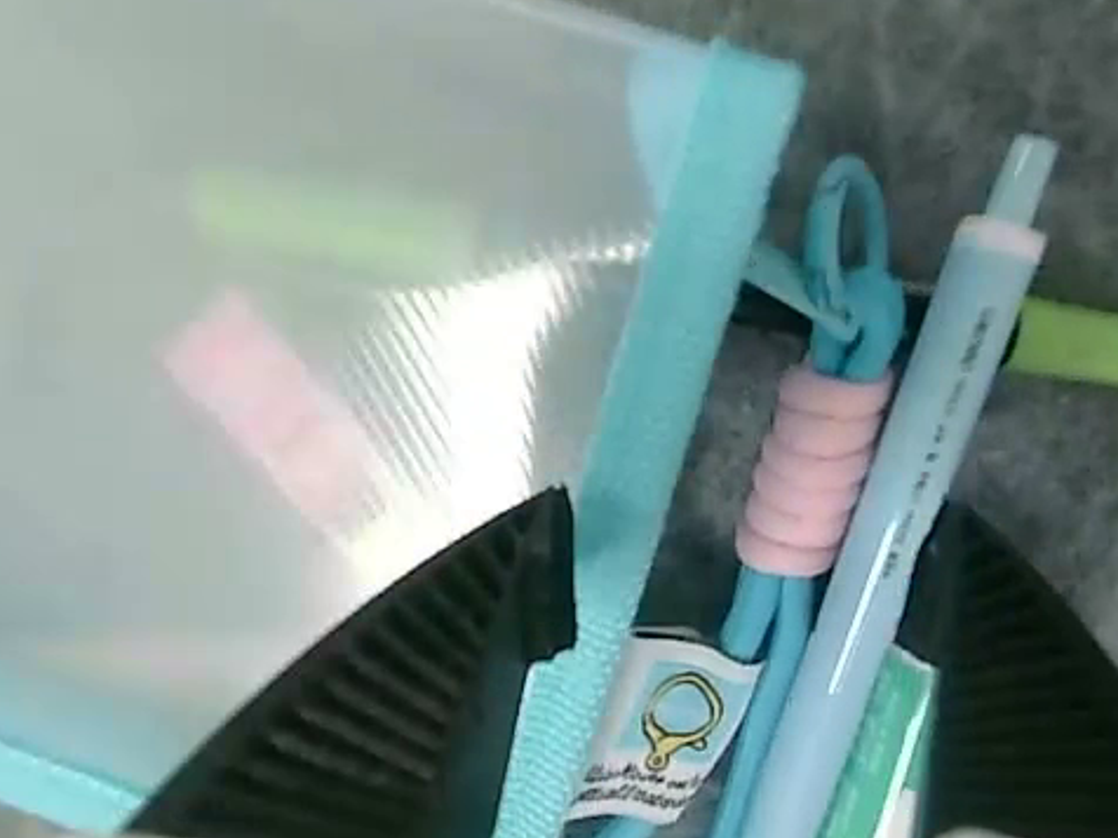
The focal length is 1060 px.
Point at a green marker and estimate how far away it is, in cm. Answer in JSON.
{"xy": [1095, 350], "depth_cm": 15.0}
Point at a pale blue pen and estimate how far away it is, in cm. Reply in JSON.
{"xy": [924, 433], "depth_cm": 14.4}
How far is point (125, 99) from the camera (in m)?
0.159
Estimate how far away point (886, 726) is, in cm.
15.8
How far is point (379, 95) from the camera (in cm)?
15.6
